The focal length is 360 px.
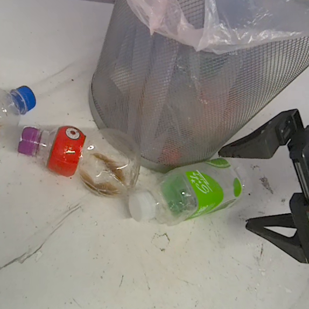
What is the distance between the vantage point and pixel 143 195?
434mm

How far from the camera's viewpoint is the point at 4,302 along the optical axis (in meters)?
0.342

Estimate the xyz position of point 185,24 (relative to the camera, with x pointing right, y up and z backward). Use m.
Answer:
(0.023, 0.102, -0.306)

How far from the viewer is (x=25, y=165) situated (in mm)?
429

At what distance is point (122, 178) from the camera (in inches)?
18.51

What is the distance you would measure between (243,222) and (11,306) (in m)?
0.319

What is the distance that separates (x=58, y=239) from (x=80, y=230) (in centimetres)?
2.9

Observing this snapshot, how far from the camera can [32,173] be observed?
0.426m

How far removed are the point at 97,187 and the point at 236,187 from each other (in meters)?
0.173

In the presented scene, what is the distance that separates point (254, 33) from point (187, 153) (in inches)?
8.27

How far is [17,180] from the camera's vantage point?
413mm

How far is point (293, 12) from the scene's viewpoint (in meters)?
0.288

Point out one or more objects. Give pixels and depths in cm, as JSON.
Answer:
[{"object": "bin", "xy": [158, 93], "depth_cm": 40.6}, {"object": "green bottle", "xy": [200, 190], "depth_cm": 44.1}]

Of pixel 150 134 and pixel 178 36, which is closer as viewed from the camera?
pixel 178 36

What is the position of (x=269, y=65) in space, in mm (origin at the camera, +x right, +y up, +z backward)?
(104, 78, -354)

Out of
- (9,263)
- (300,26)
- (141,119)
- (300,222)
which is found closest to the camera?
(300,26)

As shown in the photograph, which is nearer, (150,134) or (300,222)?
(300,222)

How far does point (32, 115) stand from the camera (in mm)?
471
